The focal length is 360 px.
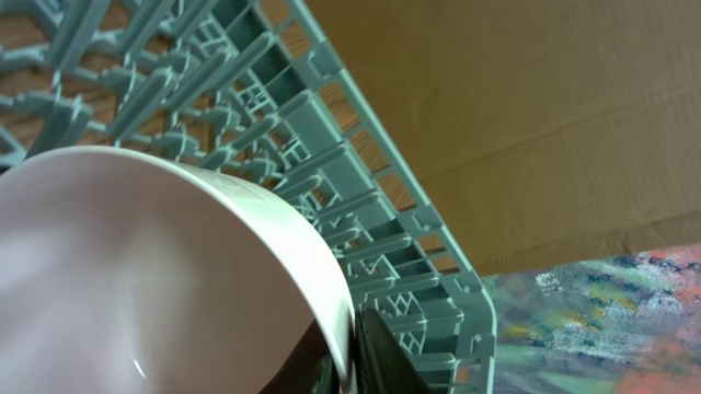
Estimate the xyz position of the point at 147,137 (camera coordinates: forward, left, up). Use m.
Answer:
(0.255, 0.144, 0.042)

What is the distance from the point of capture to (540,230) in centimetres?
52.3

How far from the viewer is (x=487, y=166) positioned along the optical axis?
1.650 ft

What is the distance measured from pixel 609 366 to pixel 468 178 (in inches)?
17.33

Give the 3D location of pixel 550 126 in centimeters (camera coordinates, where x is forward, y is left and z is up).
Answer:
(44.5, -25.6, 8.7)

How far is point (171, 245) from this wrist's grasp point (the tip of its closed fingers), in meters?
0.078

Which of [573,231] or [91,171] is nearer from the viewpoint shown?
[91,171]

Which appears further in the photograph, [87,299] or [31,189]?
[87,299]

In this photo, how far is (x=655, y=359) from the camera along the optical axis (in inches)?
22.64

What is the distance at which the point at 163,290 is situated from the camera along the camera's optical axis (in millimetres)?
136

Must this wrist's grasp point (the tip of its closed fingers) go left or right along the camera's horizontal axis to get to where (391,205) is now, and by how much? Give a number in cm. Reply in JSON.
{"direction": "right", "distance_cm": 4.8}

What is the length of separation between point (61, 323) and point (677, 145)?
564 millimetres

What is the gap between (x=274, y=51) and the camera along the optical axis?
1.115ft

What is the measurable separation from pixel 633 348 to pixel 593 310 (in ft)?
0.327

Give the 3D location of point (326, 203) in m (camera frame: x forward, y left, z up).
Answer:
(0.380, 0.022, -0.008)

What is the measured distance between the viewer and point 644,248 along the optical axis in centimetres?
47.9

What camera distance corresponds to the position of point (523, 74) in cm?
42.6

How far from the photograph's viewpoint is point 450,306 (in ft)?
1.369

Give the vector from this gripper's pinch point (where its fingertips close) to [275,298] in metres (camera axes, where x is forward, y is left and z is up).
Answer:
(0.035, 0.026, -0.003)

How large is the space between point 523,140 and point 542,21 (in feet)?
0.470

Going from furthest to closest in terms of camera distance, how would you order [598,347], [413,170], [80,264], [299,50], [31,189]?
[598,347] > [413,170] > [299,50] > [80,264] > [31,189]

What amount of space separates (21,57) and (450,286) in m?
0.418

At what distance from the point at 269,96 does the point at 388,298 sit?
9.99 inches

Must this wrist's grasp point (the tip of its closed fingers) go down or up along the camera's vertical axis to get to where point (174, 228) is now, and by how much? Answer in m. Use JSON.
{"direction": "up", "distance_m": 0.023}

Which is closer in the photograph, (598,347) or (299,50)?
(299,50)

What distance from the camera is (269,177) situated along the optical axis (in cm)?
32.7

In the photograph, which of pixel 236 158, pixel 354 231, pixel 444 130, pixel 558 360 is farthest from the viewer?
pixel 558 360
